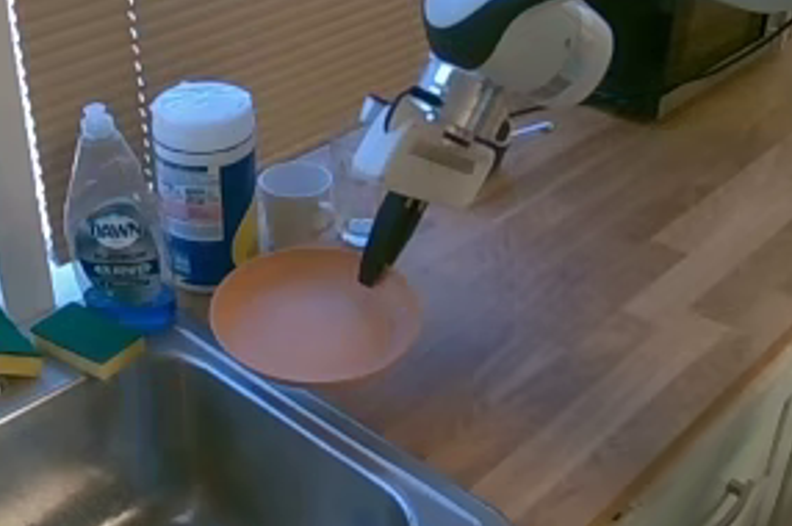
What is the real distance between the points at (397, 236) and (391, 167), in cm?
10.4
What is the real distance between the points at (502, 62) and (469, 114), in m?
0.114
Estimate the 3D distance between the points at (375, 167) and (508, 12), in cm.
19.3
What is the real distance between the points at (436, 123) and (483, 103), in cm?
4.8
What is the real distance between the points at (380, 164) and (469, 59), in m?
0.133
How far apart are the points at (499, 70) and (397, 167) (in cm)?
13.5
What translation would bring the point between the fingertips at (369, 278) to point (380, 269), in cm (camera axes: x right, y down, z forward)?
1.0, -0.9, -1.4
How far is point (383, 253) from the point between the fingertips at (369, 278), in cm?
3.5
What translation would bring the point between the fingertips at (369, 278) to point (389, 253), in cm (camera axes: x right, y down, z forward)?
1.8, -2.5, -1.7
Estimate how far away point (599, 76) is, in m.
0.965
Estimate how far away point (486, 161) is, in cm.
113.7
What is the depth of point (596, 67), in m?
0.960
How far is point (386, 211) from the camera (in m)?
1.085
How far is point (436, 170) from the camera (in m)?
1.072
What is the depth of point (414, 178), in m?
1.047
